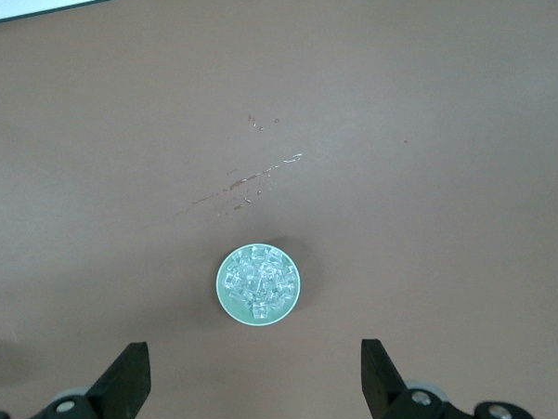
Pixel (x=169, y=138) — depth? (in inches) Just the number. 24.0
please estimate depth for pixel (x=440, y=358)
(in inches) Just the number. 25.1
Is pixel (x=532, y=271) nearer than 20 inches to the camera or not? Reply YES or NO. NO
